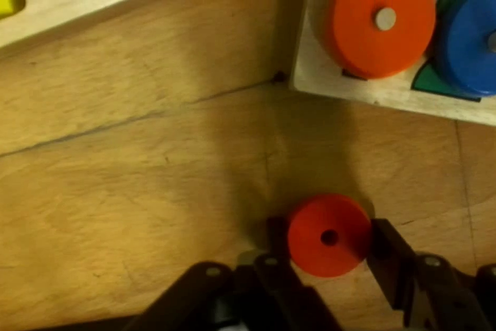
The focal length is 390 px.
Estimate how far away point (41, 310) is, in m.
0.174
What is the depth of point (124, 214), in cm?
16.6
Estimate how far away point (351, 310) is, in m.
0.183
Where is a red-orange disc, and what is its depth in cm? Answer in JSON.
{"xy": [328, 230], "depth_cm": 16.4}
